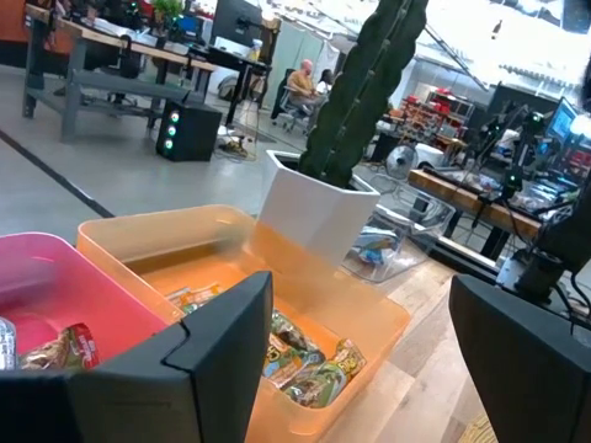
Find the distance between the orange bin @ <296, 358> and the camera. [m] 0.34 m
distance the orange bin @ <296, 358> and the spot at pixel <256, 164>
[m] 3.81 m
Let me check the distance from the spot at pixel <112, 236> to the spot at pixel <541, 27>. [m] 4.97 m
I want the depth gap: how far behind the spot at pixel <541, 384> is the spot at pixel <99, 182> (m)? 2.53 m
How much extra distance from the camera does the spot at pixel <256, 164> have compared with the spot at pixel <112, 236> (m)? 3.70 m
